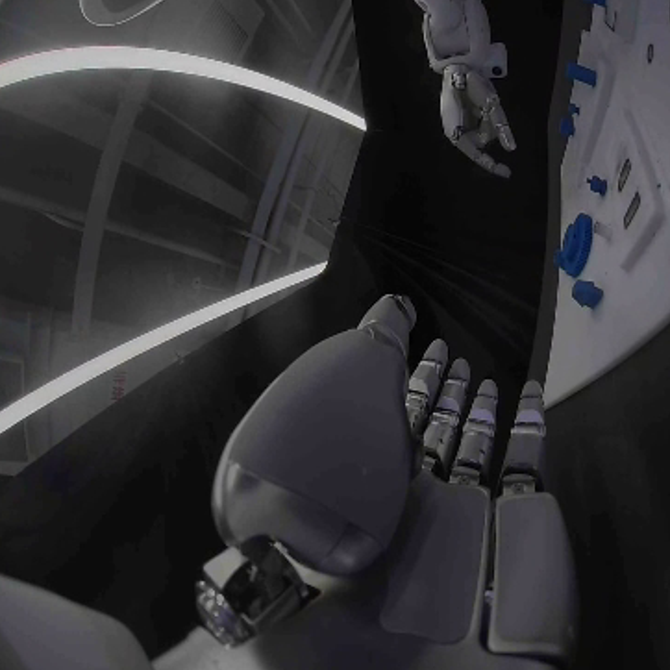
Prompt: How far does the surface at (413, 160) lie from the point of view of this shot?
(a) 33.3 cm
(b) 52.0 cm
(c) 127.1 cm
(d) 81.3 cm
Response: (c)

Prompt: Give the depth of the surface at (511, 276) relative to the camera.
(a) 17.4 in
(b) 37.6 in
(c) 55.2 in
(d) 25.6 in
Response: (b)

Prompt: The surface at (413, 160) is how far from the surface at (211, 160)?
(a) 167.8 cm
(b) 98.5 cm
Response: (a)

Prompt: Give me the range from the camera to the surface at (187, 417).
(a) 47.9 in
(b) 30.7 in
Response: (b)

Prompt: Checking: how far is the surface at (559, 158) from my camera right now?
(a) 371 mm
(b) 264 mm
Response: (b)

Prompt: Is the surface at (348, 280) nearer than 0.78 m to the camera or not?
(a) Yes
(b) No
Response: (b)

